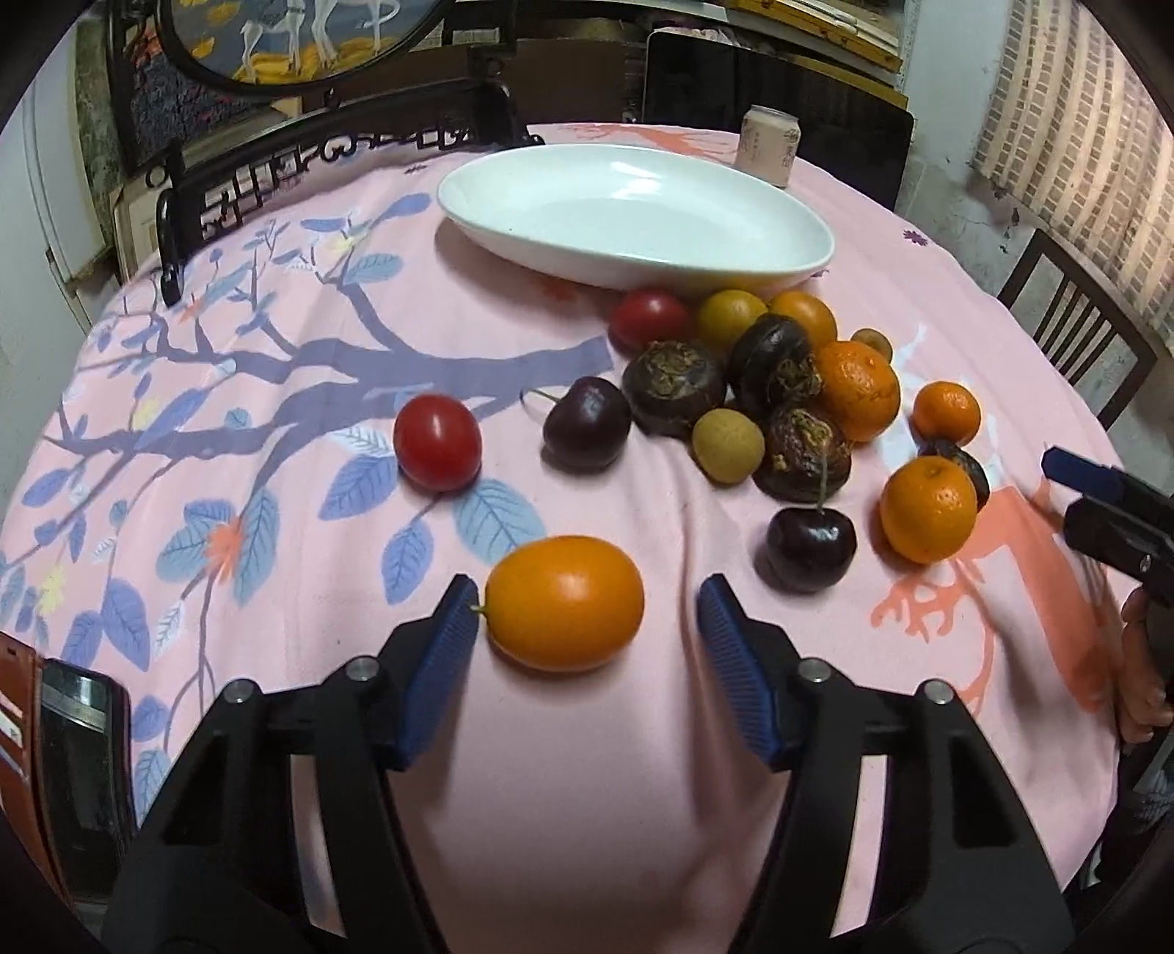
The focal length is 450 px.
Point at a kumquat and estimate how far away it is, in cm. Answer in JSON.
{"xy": [563, 613], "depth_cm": 9.7}
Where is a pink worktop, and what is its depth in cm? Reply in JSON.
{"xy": [588, 771], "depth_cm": 9.8}
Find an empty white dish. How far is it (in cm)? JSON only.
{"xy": [778, 254], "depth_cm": 26.2}
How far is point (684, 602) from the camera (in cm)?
12.9
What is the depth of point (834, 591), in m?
0.132
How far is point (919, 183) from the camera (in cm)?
101.6
